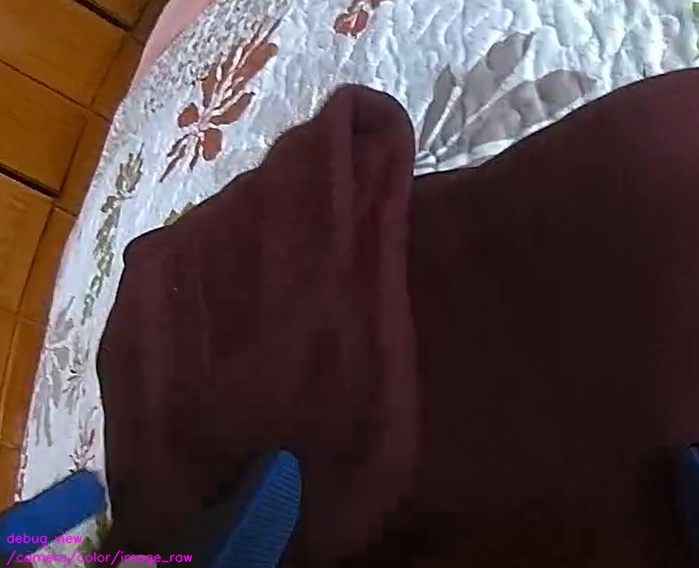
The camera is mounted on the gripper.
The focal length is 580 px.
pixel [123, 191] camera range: 24.4 inches.
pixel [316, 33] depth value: 15.3 inches.
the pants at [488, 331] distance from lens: 5.4 inches.
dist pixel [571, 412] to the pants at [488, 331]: 1.2 inches.
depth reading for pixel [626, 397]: 4.3 inches.
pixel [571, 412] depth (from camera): 4.6 inches.
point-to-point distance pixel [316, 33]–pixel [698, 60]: 11.2 inches.
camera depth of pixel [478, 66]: 9.7 inches.
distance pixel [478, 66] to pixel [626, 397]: 7.3 inches.
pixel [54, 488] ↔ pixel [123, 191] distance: 18.6 inches.
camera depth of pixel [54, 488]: 8.1 inches.
